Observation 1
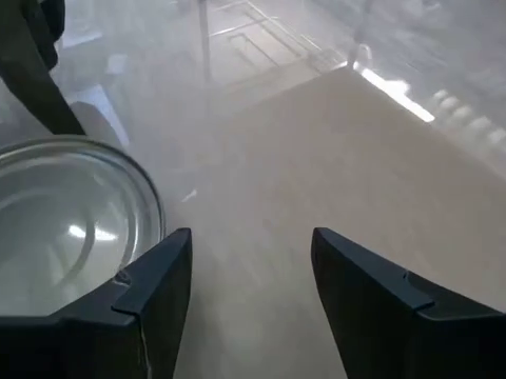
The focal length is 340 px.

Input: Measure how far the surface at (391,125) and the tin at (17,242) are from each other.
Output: 0.183 m
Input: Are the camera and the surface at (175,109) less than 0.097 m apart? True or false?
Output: false
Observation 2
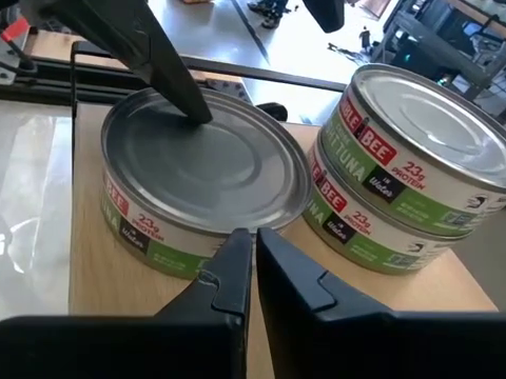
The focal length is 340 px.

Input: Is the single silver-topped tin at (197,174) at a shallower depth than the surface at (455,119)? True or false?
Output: true
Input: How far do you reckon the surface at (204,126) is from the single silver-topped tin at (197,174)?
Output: 0.027 m
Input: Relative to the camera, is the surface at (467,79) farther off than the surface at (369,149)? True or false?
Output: true
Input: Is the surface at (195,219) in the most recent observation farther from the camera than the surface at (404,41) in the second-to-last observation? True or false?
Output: false
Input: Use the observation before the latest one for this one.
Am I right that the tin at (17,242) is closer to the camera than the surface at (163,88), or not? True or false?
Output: true
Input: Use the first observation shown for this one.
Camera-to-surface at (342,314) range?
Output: 0.088 m
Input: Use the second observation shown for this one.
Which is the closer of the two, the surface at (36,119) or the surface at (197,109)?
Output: the surface at (197,109)
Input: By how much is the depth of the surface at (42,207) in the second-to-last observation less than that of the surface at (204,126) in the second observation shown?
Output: 0.024 m
